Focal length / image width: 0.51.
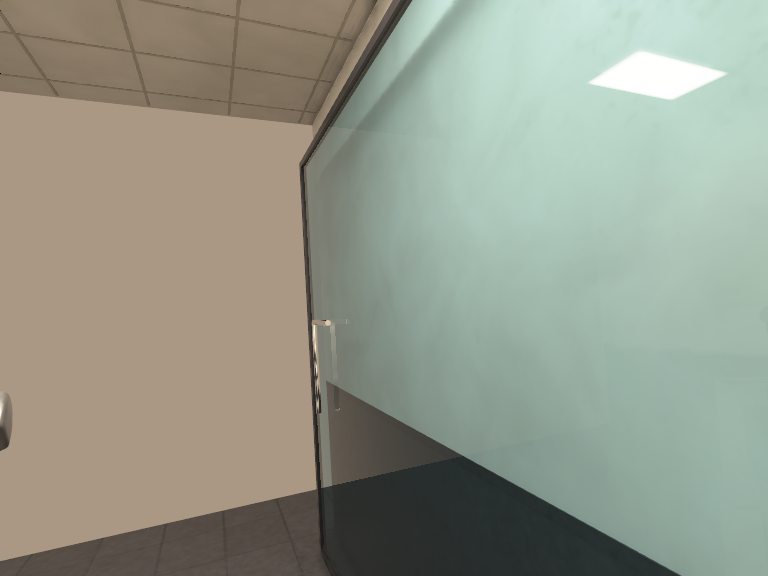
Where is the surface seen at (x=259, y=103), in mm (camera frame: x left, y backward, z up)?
(792, -2664, 1174)

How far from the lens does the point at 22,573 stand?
2.599 m

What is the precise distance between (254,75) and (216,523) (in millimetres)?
3053

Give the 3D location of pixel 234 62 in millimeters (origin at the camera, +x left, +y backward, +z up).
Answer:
(790, -2214, 1192)

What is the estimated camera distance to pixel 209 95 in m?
2.531

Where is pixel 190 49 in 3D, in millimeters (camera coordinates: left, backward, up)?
(964, -2088, 1189)

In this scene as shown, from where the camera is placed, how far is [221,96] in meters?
2.551

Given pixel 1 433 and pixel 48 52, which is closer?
pixel 1 433

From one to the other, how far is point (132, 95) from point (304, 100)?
1.001m

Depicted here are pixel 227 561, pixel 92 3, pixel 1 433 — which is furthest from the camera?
pixel 227 561

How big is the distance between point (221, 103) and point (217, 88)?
0.596 ft

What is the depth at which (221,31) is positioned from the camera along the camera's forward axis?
1.970 m

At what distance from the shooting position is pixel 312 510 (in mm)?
3187

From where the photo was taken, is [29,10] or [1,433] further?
[29,10]

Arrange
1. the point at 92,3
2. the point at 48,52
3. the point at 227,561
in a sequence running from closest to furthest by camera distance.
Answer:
the point at 92,3
the point at 48,52
the point at 227,561

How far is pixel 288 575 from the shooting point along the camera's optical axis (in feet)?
7.929

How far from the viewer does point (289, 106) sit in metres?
2.727

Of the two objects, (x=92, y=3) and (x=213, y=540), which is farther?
(x=213, y=540)

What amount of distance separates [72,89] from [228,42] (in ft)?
3.476

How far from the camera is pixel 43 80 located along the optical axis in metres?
2.273

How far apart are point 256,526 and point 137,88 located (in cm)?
295.7

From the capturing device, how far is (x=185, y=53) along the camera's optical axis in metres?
2.117

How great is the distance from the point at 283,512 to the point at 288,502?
16.3 cm
